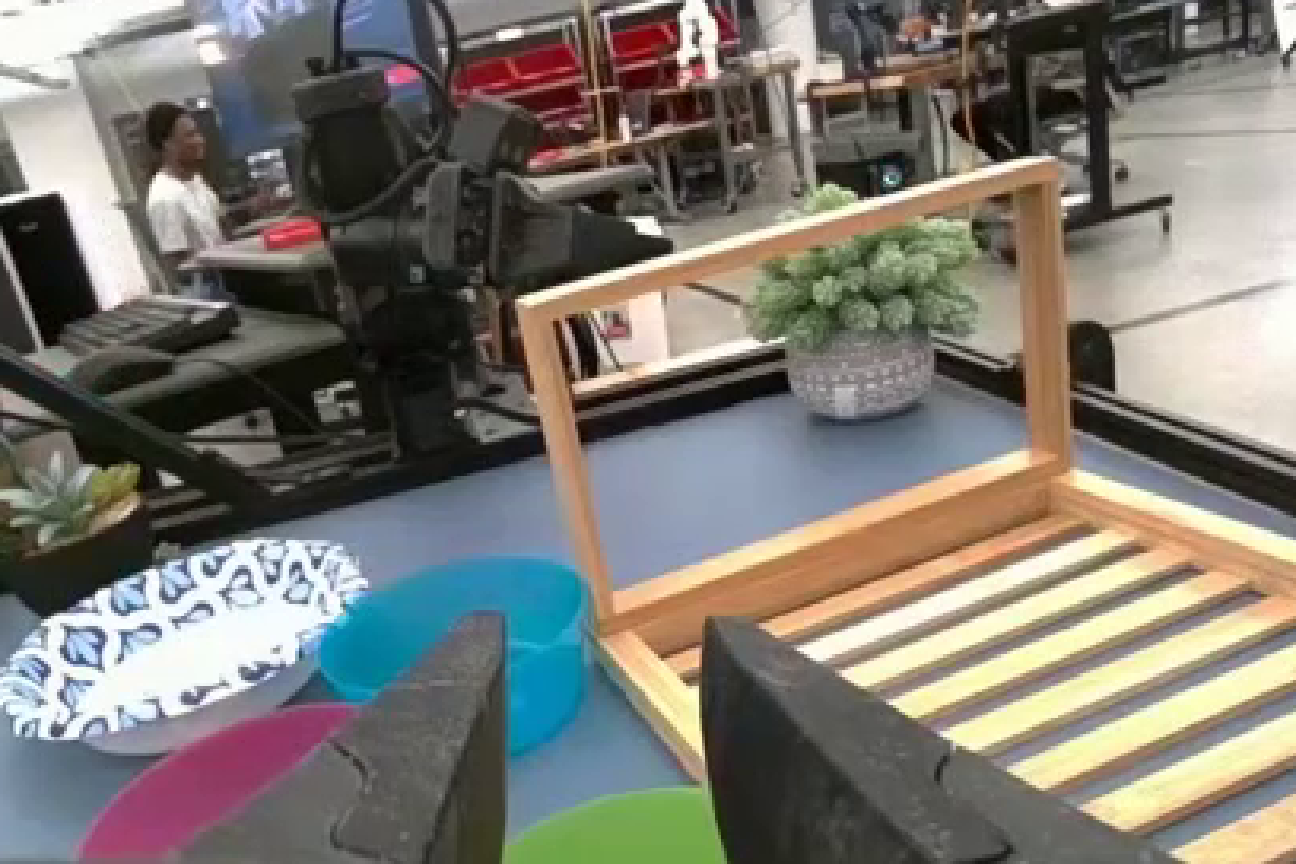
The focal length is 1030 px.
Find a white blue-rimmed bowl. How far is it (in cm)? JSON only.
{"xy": [169, 655], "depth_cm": 56.6}
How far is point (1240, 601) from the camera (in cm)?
42.5
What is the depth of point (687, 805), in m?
0.307
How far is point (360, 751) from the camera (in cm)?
7.3
